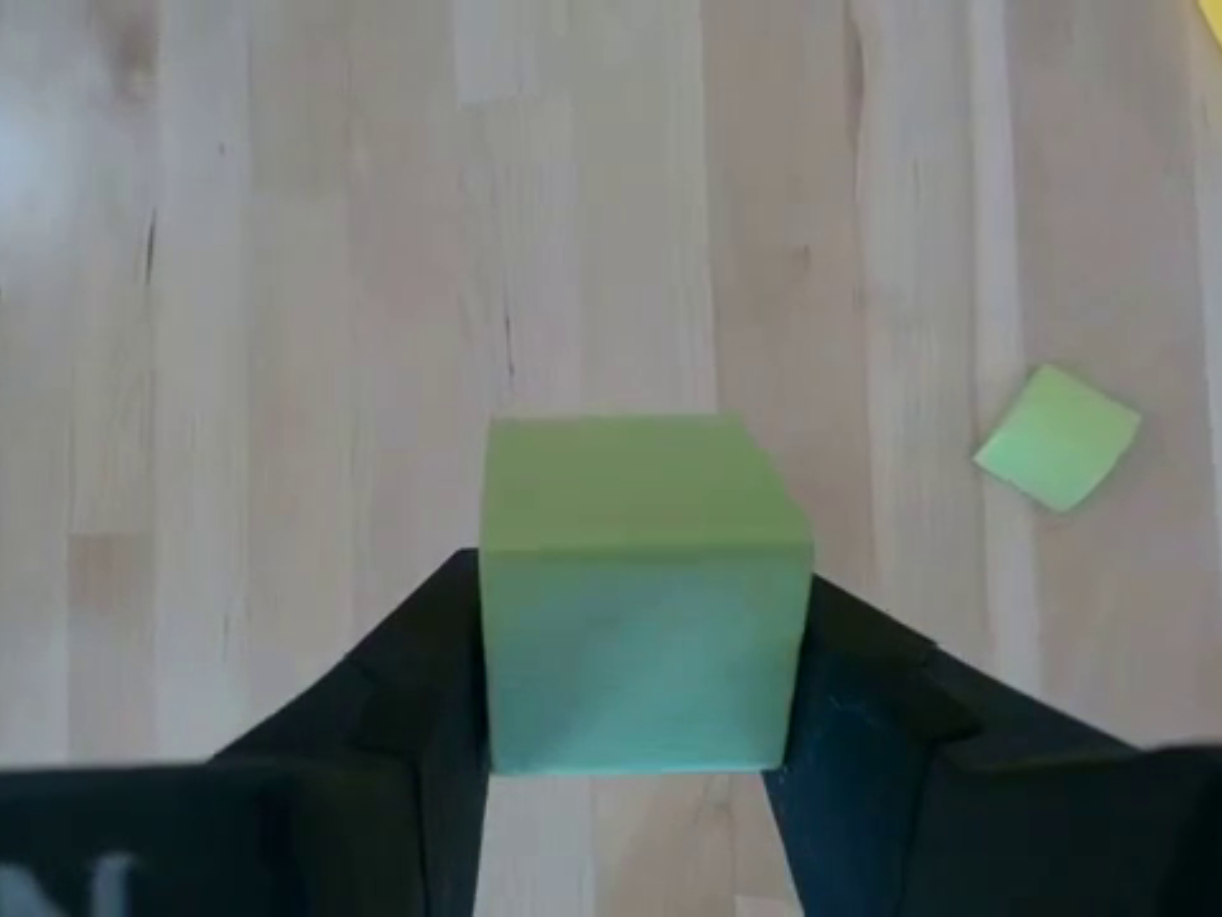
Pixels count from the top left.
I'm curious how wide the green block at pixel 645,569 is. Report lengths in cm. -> Just about 3.3 cm.
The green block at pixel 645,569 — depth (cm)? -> It's 8.3 cm away.
